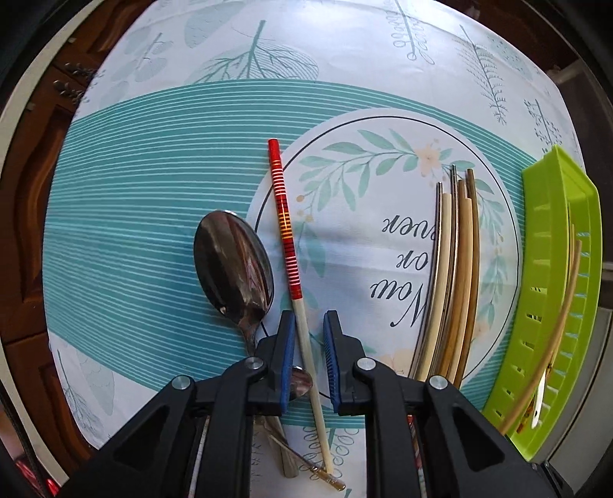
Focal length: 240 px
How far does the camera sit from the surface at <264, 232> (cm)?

Its depth is about 12.1 centimeters.

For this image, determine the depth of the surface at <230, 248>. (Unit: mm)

The surface at <230, 248> sits about 102 millimeters away.

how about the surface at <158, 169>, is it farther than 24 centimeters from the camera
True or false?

false

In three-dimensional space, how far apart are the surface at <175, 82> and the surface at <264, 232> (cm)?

approx 14.4 centimeters

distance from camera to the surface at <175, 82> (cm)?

It's 12.0 centimeters away.

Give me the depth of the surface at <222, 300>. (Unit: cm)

I'd say 10.4 centimeters.

